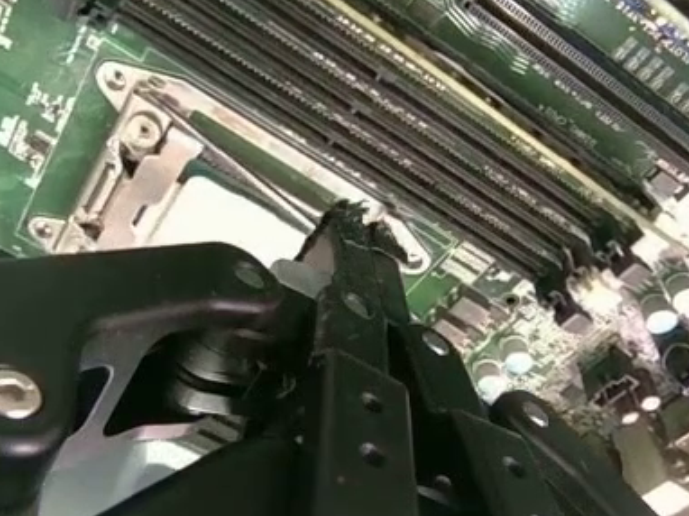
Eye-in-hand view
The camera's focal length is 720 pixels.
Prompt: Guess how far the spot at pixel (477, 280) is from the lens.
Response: 20.9 cm.

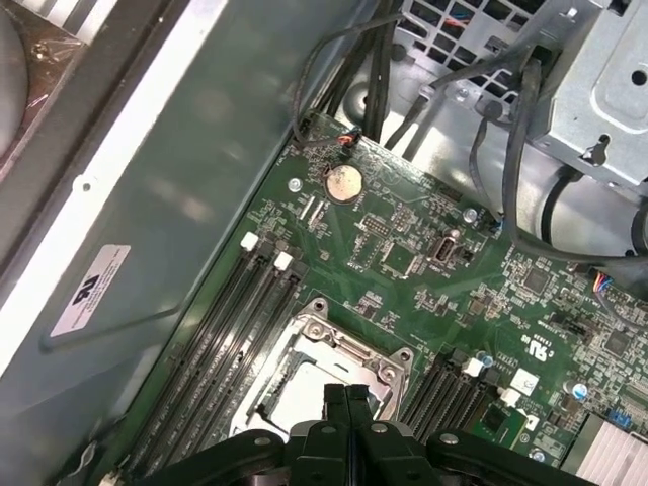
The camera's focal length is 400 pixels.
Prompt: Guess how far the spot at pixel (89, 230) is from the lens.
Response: 7.9 cm.

